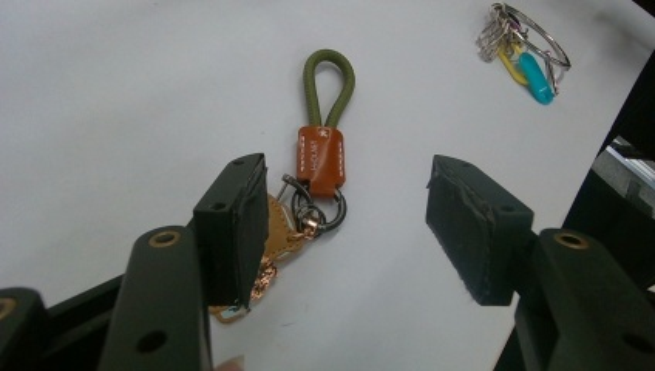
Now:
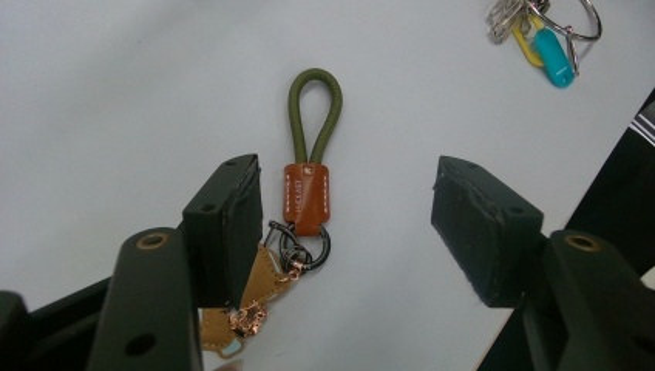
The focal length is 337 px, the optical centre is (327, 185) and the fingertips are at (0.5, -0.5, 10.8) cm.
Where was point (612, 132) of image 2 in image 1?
[591, 145]
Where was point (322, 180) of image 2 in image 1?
[337, 145]
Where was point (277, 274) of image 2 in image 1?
[290, 230]
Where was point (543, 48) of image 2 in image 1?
[526, 69]
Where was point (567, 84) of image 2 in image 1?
[549, 101]
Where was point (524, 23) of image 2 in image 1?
[508, 48]
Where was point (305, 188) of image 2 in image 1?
[321, 149]
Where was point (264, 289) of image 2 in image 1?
[276, 246]
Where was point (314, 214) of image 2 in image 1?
[329, 175]
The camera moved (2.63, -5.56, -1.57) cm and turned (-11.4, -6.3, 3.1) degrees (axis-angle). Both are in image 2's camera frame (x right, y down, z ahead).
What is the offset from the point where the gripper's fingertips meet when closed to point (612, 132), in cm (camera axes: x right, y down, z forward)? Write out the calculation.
Match in image 1: (591, 145)
Lens distortion: small
Corrected for the turn = (591, 145) rotated by (11.4, 6.3, -3.1) degrees = (669, 48)
Disparity in y = 48 - 132 = -84 px
Pixels from centre = 48 - 185 = -137 px
Depth = (focal length × move down - pixels from centre × move ahead) / disparity = (337 × (-5.56) - (-137) × (-1.57)) / (-84) = (-1873.72 - 215.09) / (-84) = -2088.81 / (-84) = 24.9 cm
Right of the camera ≈ 21.3 cm
Down from the camera ≈ -4.0 cm
Offset = (right, down, depth) - fingertips = (21.3, -4.0, 24.9) - (0.5, -0.5, 10.8) = (20.8, -3.5, 14.1) cm
Between the fingers? no
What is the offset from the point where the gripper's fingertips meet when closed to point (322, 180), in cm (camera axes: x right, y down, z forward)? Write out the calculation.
Match in image 1: (337, 145)
Lens distortion: small
Corrected for the turn = (337, 145) rotated by (11.4, 6.3, -3.1) degrees = (372, 72)
Disparity in y = 72 - 180 = -108 px
Pixels from centre = 72 - 185 = -113 px
Depth = (focal length × move down - pixels from centre × move ahead) / disparity = (337 × (-5.56) - (-113) × (-1.57)) / (-108) = (-1873.72 - 177.41) / (-108) = -2051.13 / (-108) = 19.0 cm
Right of the camera = (x - centre x) × depth / focal length = (322 - 327) × 19.0 / 337 = -0.3 cm
Down from the camera = (y - centre y) × depth / focal length = (180 - 185) × 19.0 / 337 = -0.3 cm
Offset = (right, down, depth) - fingertips = (-0.3, -0.3, 19.0) - (0.5, -0.5, 10.8) = (-0.8, 0.2, 8.2) cm
Between the fingers? no
